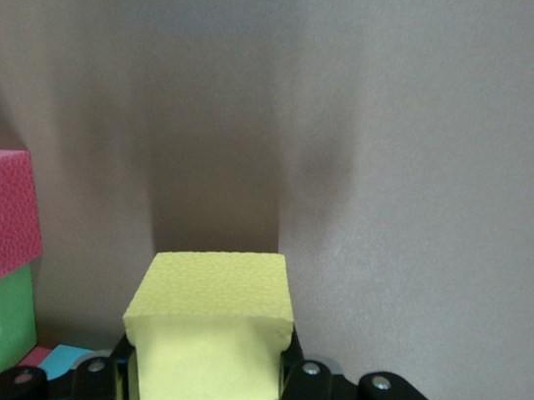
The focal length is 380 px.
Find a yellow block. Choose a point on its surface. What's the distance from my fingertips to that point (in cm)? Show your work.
Where the fingertips would meet: pixel (214, 347), depth ≈ 16.4 cm
Yellow block: pixel (209, 317), depth ≈ 12.6 cm
Ahead = object depth - fingertip depth = 12.6 - 16.4 = -3.8 cm
Right of the fingertips ≈ 0.1 cm
Down from the fingertips ≈ -2.4 cm
Total distance = sqrt(ahead^2 + right^2 + down^2) = sqrt((-3.8)^2 + 0.1^2 + (-2.4)^2) = 4.5 cm
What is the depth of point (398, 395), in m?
0.10
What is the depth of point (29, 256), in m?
0.20
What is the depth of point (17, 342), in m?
0.22
